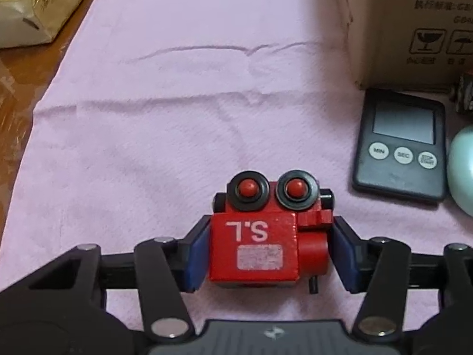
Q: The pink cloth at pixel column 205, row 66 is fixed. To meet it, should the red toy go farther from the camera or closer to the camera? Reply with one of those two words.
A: farther
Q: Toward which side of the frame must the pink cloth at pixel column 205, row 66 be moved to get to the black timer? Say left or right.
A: right
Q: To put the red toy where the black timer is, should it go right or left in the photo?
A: right
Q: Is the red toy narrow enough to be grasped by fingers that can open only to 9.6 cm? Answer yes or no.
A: yes
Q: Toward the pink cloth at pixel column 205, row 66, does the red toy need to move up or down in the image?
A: up
